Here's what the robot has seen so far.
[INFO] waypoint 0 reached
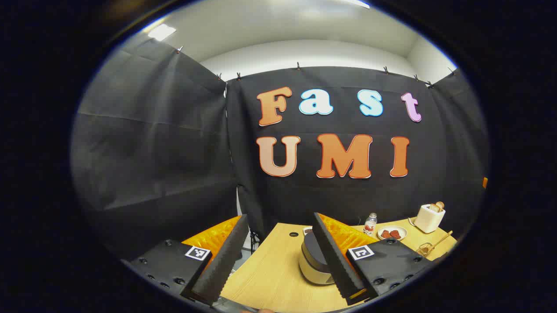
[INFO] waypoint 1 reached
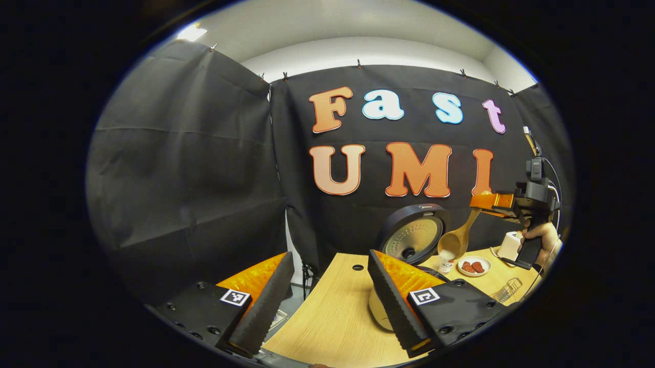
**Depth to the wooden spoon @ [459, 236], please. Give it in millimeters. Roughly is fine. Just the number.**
257

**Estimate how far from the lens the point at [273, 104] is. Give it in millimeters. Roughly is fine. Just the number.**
916

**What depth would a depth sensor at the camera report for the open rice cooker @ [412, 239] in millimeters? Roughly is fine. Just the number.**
384

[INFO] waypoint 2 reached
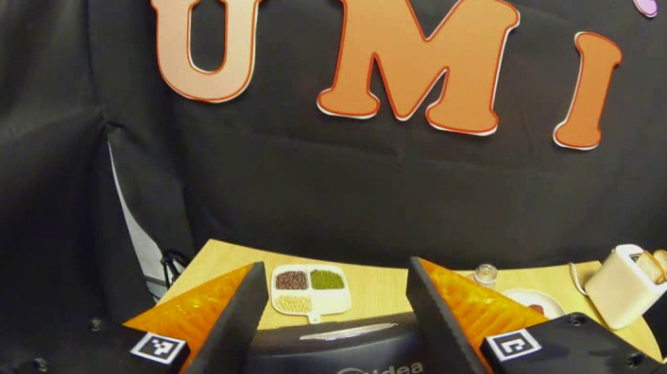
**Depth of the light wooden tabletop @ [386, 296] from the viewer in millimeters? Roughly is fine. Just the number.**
581

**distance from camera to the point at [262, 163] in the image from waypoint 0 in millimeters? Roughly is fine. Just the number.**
961

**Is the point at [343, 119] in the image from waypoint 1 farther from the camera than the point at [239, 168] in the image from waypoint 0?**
no

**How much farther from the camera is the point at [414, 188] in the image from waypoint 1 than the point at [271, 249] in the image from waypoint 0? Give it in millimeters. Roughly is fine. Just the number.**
179

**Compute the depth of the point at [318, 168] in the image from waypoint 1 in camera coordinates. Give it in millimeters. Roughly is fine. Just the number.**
907

